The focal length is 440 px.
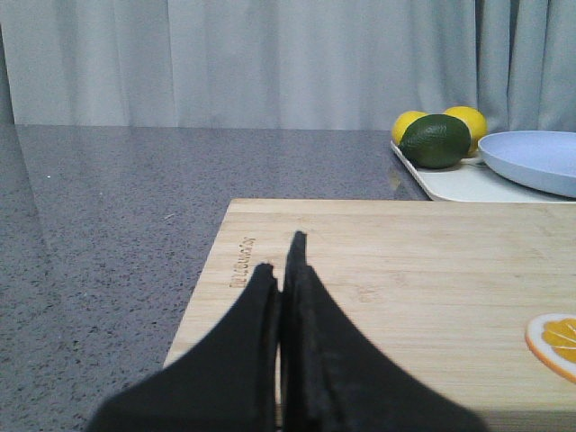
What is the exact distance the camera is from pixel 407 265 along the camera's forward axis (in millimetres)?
297

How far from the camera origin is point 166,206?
43.8 cm

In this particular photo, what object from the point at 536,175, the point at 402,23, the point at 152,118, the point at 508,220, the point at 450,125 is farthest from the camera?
the point at 152,118

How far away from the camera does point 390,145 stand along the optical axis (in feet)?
2.23

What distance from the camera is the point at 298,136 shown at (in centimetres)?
73.5

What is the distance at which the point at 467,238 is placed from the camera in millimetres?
339

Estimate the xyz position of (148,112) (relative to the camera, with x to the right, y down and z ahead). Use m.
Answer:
(-0.245, -0.145, 0.775)

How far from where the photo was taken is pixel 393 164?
0.58 metres

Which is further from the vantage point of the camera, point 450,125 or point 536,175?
point 450,125

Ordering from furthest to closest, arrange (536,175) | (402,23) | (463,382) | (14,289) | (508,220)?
(402,23) → (536,175) → (508,220) → (14,289) → (463,382)

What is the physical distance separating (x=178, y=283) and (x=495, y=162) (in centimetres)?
37.4

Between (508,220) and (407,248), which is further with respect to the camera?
(508,220)

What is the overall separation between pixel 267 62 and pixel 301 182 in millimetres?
312

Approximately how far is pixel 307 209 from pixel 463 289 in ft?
0.51

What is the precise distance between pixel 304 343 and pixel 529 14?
79.1cm

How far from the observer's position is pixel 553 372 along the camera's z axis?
0.21 m

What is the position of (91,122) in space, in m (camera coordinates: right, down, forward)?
(-0.348, -0.129, 0.783)

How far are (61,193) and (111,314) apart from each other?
0.25m

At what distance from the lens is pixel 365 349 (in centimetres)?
7.9

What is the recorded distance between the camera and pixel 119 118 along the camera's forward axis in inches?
30.71

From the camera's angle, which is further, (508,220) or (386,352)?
(508,220)

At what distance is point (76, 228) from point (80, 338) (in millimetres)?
163

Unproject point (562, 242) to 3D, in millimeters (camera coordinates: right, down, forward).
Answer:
(204, 35, 332)
